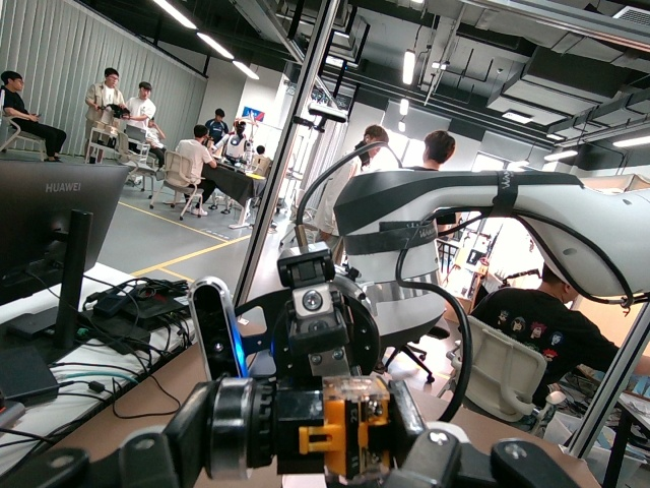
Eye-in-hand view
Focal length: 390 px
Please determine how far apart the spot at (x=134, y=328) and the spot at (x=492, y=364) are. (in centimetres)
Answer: 185.3 centimetres
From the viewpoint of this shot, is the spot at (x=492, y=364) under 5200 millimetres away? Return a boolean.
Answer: true
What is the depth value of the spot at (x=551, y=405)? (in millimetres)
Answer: 2097 millimetres
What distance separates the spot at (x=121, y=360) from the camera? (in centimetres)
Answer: 94.8 centimetres
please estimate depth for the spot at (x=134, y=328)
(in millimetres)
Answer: 1052 millimetres
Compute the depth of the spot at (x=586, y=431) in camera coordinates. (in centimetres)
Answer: 128.5 centimetres
